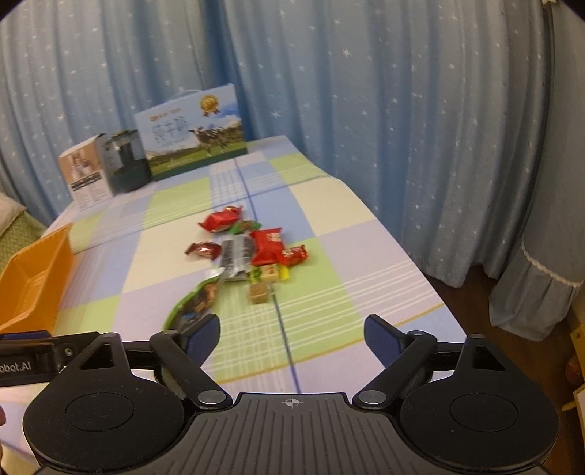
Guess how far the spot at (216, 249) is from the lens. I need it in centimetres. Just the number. 37.8
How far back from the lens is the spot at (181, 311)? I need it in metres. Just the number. 0.265
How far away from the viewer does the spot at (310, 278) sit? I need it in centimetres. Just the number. 32.0
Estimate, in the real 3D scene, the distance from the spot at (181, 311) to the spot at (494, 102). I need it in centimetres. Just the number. 105.0
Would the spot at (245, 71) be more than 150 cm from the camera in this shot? no
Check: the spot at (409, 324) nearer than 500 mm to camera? yes
